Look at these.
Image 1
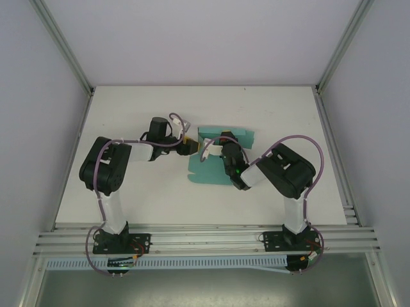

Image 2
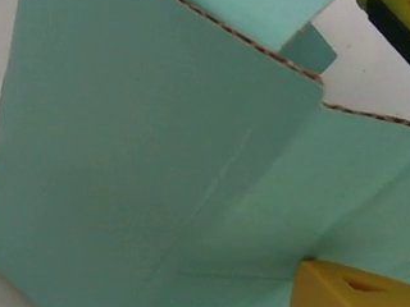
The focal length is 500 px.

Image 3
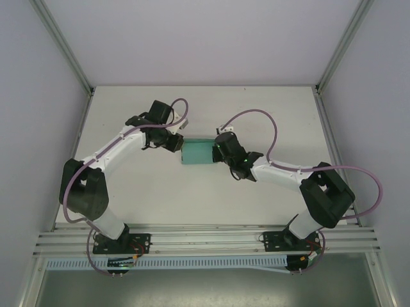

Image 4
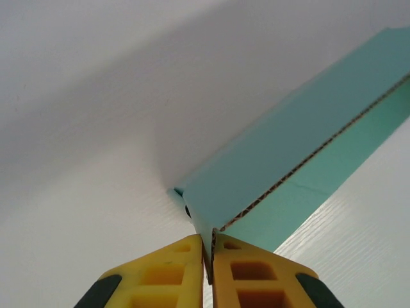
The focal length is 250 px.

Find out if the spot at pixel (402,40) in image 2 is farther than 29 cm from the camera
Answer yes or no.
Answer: no
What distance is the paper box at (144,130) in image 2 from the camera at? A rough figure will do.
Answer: 8 cm
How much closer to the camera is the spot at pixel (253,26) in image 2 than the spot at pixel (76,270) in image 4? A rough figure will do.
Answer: 13 cm
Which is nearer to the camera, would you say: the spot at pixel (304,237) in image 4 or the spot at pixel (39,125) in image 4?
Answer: the spot at pixel (39,125) in image 4
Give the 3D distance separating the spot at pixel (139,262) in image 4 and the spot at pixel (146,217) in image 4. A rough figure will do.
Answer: 14 cm
